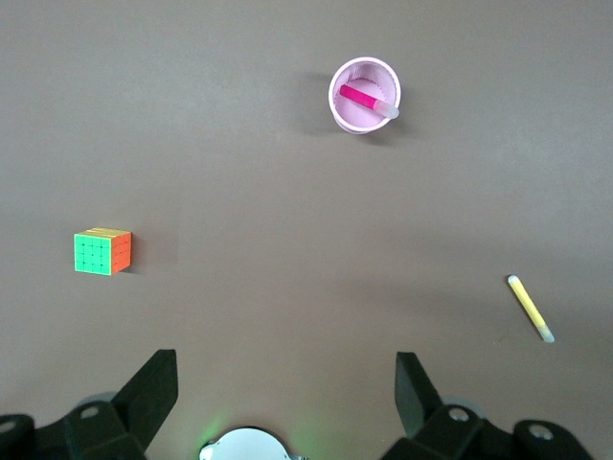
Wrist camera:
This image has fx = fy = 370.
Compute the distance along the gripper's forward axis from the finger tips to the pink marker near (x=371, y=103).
34.0 centimeters.

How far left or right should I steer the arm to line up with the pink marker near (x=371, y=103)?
Right 9.1 centimeters.

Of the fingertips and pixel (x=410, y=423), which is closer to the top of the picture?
The fingertips.

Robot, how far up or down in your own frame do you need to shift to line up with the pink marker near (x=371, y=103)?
Up 20.5 centimeters.

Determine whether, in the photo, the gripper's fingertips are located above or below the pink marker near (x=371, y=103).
Below.

